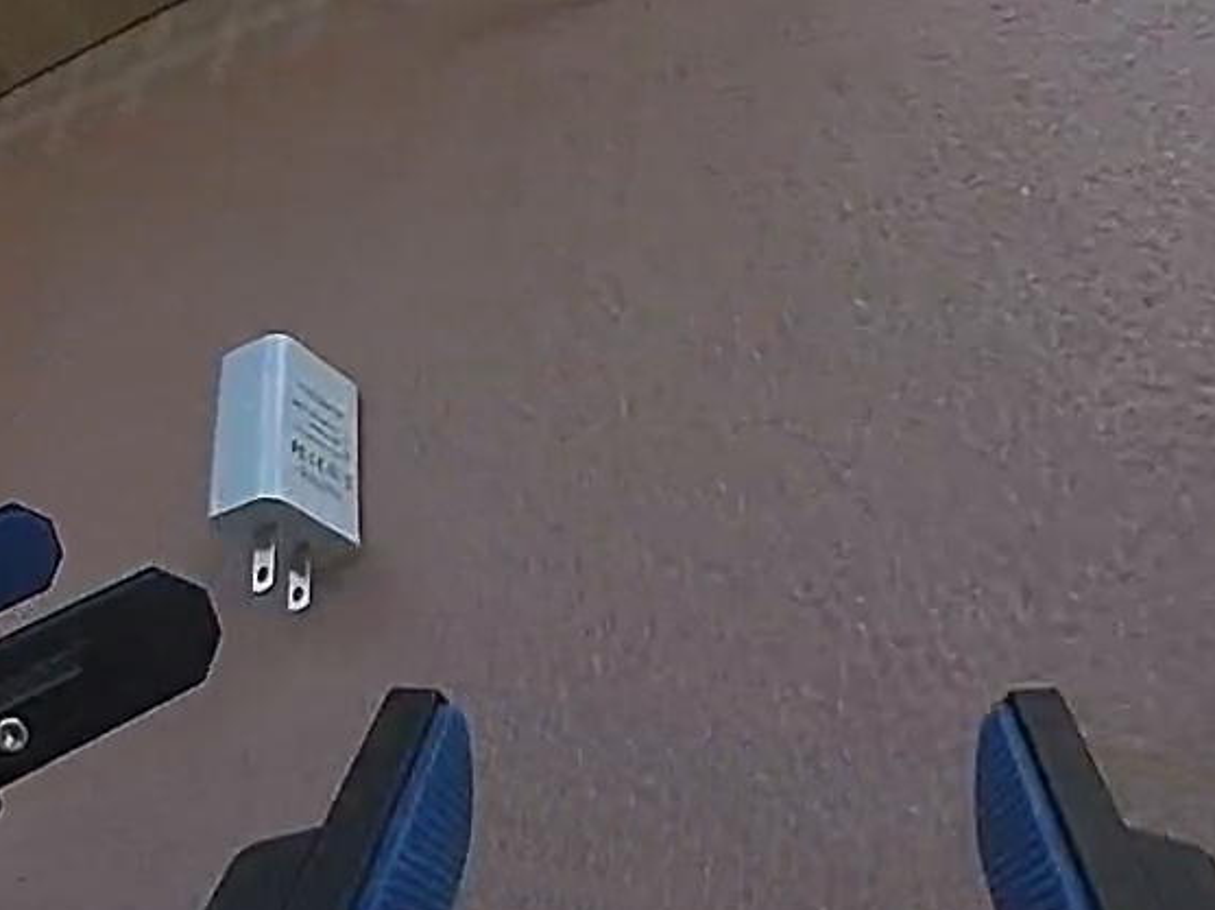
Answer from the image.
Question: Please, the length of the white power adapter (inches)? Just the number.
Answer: 2.6

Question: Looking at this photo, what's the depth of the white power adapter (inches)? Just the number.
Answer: 12.0

